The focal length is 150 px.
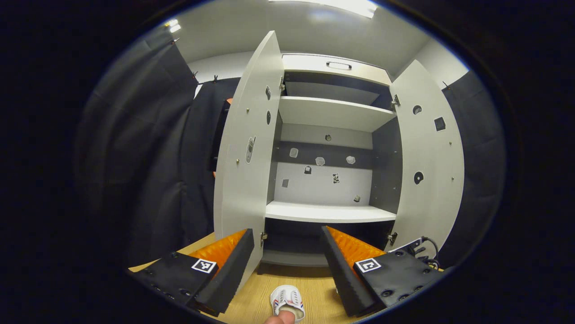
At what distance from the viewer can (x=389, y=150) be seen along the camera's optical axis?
471 millimetres

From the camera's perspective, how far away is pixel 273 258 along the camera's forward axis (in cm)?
41.4

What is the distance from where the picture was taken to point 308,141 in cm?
64.7

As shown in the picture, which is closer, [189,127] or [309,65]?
[309,65]

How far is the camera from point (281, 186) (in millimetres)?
656

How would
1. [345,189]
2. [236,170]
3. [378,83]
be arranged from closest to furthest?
[236,170], [378,83], [345,189]

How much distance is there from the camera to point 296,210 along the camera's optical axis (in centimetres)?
46.0

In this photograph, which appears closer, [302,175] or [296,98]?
[296,98]

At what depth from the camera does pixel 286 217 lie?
0.382m

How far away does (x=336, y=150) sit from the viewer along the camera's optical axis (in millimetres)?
642

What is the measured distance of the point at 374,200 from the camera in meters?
0.551

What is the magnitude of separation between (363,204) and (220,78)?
1410 millimetres

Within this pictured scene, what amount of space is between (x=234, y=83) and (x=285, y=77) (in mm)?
602

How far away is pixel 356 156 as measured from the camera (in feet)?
2.092

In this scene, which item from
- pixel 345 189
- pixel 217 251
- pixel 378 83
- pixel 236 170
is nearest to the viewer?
pixel 217 251

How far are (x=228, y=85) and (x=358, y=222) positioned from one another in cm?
121.9

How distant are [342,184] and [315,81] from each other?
0.550 metres

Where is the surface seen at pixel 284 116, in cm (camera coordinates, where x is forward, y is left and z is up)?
(58.5, 1.2, 23.4)

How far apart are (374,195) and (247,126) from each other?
62.6 centimetres

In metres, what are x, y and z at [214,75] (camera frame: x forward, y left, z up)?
(0.877, 0.604, 0.843)

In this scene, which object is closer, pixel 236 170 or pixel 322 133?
pixel 236 170

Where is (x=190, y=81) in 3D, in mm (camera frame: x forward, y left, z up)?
(707, 707, 689)

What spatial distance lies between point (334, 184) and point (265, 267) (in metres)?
0.510
